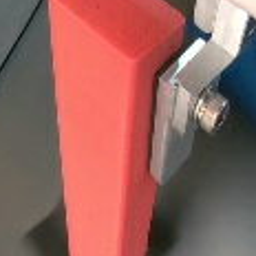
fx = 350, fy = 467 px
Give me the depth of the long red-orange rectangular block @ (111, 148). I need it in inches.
5.1
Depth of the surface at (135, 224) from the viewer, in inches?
6.4
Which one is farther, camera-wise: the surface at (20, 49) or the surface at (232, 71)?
surface at (20, 49)
